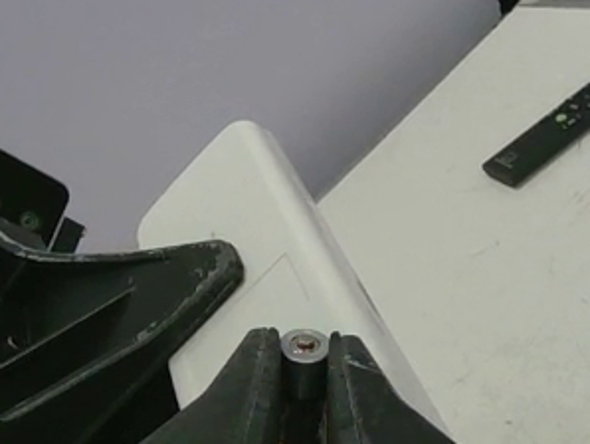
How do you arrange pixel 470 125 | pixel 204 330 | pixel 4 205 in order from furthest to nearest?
pixel 470 125
pixel 4 205
pixel 204 330

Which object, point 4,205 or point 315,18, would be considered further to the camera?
point 315,18

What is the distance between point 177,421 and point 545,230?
0.495m

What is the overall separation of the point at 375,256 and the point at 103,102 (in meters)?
0.248

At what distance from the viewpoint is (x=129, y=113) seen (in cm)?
64.4

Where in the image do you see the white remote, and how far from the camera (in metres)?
[254, 209], 0.202 metres

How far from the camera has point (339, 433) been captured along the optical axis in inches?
3.81

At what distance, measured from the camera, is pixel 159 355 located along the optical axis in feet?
0.636

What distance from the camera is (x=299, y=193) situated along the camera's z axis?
20.4cm

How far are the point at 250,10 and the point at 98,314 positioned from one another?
0.526m

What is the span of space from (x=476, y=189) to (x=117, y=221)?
11.68 inches

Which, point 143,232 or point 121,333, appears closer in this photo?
point 121,333

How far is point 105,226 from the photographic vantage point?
0.654m

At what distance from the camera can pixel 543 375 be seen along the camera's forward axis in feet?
1.510

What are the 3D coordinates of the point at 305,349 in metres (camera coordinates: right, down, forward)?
(0.002, 0.023, 0.140)

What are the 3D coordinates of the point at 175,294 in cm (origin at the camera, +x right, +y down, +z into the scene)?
(-3.0, 1.8, 19.7)

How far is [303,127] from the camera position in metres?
0.760

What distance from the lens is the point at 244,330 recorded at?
0.608ft
